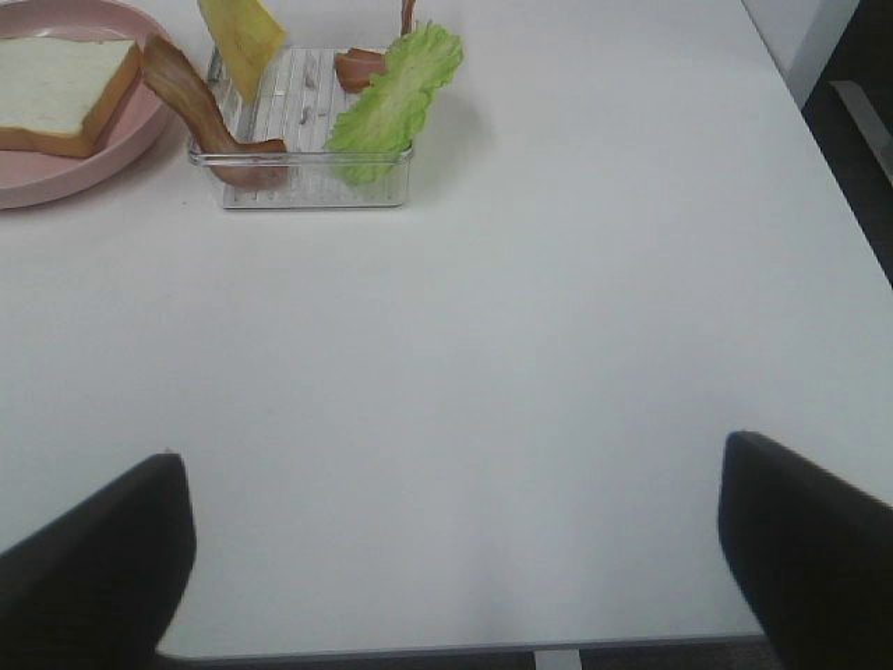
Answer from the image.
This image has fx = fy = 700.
### For someone standing behind the camera and looking the same way, is the plate located at column 35, row 177 to their left or right?
left

### Which border of the frame, right or left, lies furthest from the plate located at column 35, row 177?
right

